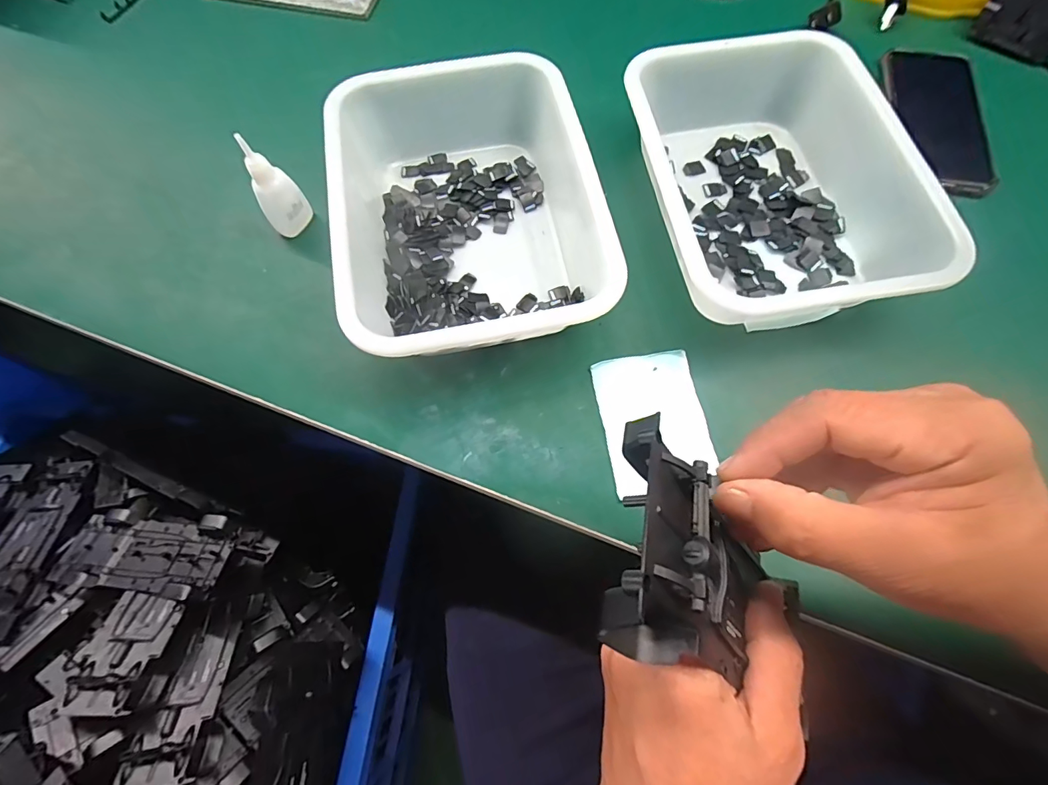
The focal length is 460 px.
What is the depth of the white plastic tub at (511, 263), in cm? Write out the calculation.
Opposite edges: (328, 229), (616, 229)
True span ~ 22.0 cm
Span in the image = 616 - 328 = 288 px
Depth = focal length * true span / span in the image = 460 * 22.0 / 288 = 35.1 cm
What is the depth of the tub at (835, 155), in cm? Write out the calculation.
Opposite edges: (755, 35), (826, 317)
True span ~ 22.4 cm
Span in the image = sqrt((826 - 755)**2 + (317 - 35)**2) = 291 px
Depth = focal length * true span / span in the image = 460 * 22.4 / 291 = 35.4 cm
